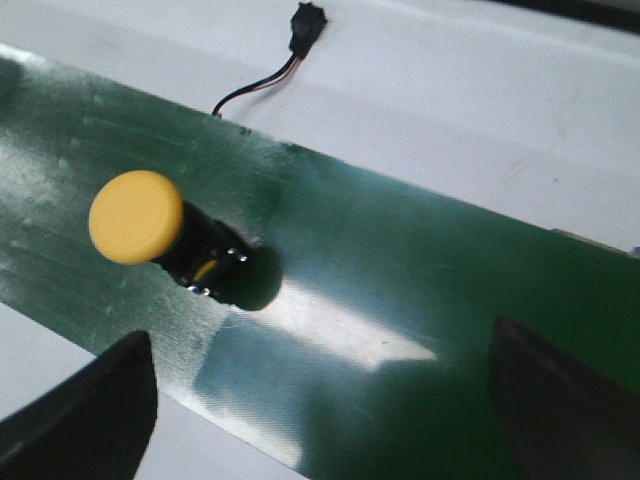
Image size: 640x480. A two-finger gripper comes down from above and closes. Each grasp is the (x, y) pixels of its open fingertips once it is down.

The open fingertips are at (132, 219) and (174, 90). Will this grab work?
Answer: No

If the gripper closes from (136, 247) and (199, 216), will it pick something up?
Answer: No

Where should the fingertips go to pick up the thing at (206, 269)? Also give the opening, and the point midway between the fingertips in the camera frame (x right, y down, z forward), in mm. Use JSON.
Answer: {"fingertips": [[132, 297], [208, 178]], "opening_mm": 60, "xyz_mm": [-63, 4, 214]}

